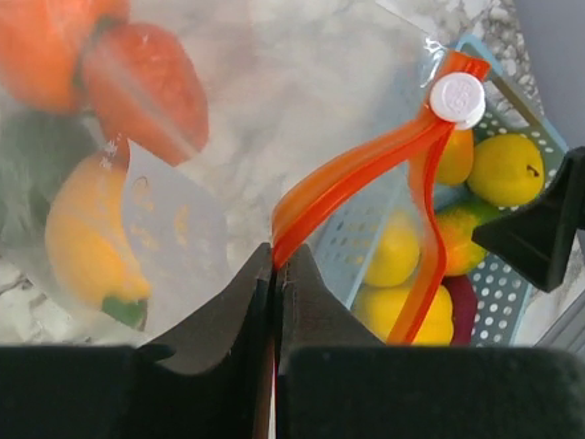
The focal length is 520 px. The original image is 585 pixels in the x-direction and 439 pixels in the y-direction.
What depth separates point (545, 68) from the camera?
2.239 feet

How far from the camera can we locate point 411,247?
1.454 ft

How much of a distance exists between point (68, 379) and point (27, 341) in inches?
14.41

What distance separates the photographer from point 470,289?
1.733 ft

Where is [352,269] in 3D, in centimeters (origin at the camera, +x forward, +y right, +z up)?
(40.4, 4.6, -3.8)

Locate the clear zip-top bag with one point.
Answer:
(276, 49)

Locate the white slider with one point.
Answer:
(458,98)

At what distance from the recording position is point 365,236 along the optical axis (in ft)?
1.360

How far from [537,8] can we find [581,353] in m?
0.477

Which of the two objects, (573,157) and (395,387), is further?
(573,157)

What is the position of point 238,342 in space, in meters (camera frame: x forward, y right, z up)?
(0.080, -0.008, -0.019)

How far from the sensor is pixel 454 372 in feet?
0.106

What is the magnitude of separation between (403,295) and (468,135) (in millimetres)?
185

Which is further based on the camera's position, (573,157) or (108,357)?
(573,157)

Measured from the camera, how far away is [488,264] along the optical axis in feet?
1.811

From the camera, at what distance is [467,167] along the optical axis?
1.734ft

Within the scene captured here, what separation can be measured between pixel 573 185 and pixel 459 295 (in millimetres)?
224

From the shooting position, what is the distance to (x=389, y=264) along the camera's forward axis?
1.452 feet

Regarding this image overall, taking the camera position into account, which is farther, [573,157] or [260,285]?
[573,157]

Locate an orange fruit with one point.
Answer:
(51, 3)
